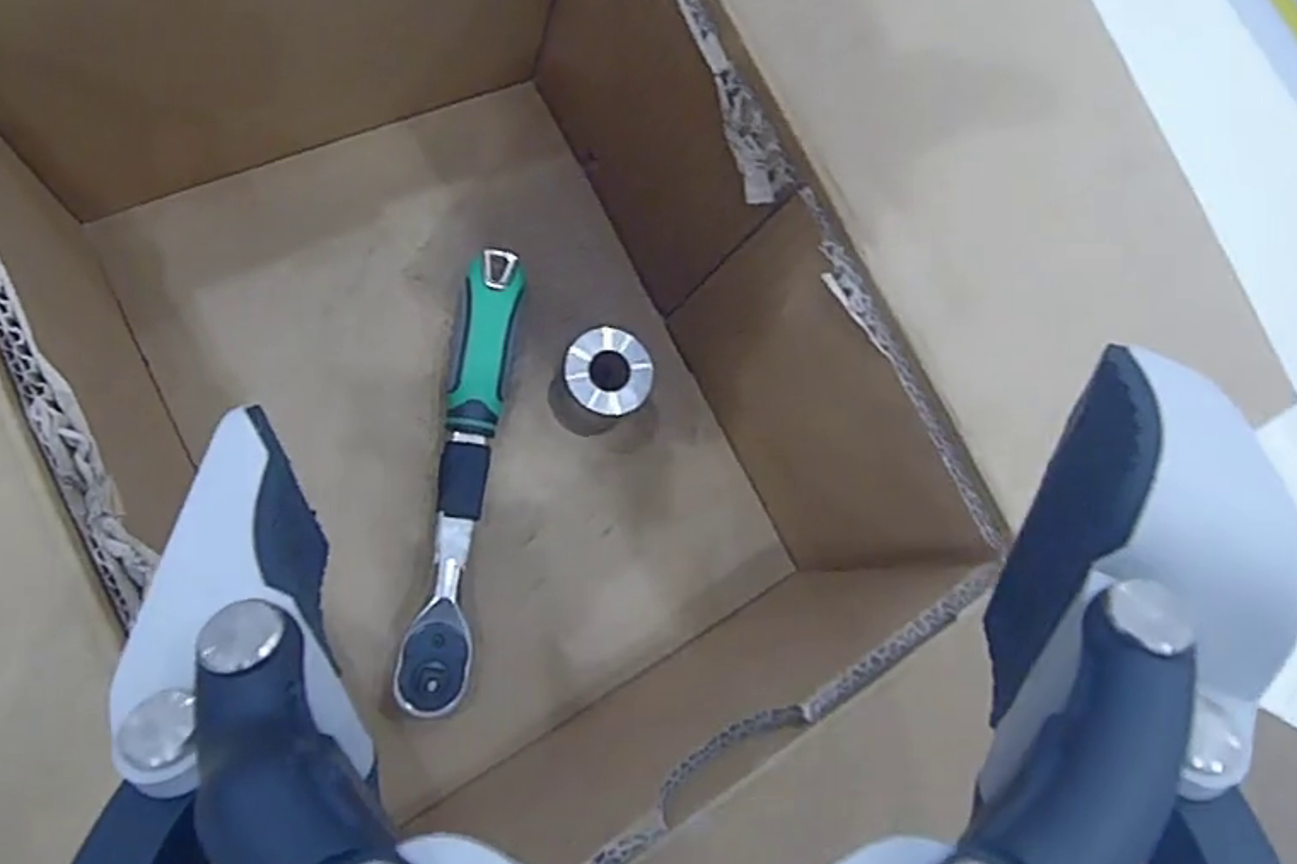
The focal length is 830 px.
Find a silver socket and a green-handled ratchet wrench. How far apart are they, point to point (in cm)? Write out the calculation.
Silver socket: at (608, 374), depth: about 36.2 cm
Green-handled ratchet wrench: at (463, 484), depth: about 34.9 cm
Offset across the image: about 7.3 cm
Depth offset = 36.2 - 34.9 = 1.3 cm
Total distance = sqrt(offset across the image^2 + depth offset^2) = sqrt(7.3^2 + 1.3^2) = 7.4 cm
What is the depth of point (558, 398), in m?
0.366
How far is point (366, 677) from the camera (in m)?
0.339
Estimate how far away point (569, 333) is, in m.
0.403
